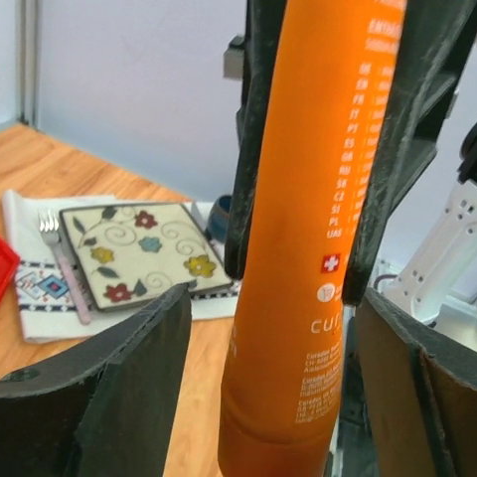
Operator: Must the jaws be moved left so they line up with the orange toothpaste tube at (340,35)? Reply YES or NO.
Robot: NO
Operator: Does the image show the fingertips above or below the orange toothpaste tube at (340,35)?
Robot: below
